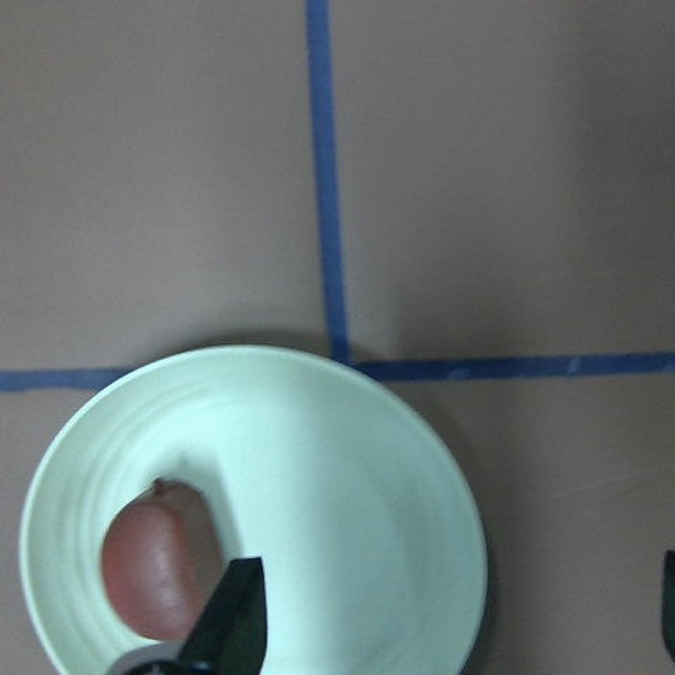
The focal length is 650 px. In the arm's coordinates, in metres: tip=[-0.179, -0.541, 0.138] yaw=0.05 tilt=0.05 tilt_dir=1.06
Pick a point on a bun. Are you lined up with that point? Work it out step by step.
Bun: pixel (153, 570)
Spot straight below the gripper: (432, 453)
Gap right in the image ≈ -0.114 m
Gap up in the image ≈ -0.040 m
Image right, in the arm's axes = (cos(yaw), sin(yaw)) = (cos(0.05), sin(0.05)) = (0.999, 0.050)
Image up, in the arm's axes = (-sin(yaw), cos(yaw)) = (-0.050, 0.999)
Move = gap right * image right + gap up * image up = -0.114 * (0.999, 0.050) + (-0.040) * (-0.050, 0.999) = (-0.112, -0.046) m
Goal = tip + move = (-0.179, -0.541) + (-0.112, -0.046) = (-0.291, -0.587) m
Length of the move = sqrt((-0.112)^2 + (-0.046)^2) = 0.121 m
Lined up (within 0.02 m)? 0.121 >= 0.02, so no
